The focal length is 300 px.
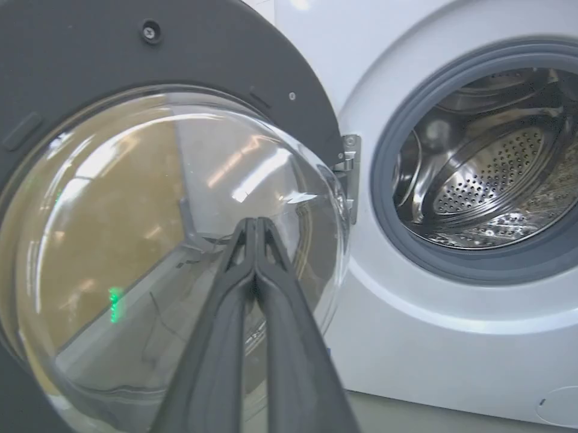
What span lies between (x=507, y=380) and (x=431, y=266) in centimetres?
25.6

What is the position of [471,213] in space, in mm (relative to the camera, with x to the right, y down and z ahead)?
(448, -7, 762)

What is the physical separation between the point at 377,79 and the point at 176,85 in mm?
280

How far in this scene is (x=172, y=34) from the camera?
199mm

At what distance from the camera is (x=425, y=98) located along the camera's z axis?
1.270 ft

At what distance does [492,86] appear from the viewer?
0.642 m

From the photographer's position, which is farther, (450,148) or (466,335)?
(450,148)

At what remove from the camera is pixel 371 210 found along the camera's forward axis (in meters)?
0.467

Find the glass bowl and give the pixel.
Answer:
(120, 228)

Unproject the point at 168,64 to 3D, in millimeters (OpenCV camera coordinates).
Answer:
(-88, -112, 203)

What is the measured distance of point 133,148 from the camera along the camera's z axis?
178mm

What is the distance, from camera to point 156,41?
7.55 inches

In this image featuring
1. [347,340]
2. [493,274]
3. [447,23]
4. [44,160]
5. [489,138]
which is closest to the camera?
[44,160]

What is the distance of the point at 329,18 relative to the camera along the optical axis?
358 mm

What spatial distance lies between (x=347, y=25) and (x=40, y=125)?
1.137ft

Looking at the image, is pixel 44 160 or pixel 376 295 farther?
pixel 376 295

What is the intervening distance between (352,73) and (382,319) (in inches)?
15.60

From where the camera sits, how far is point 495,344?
1.634ft
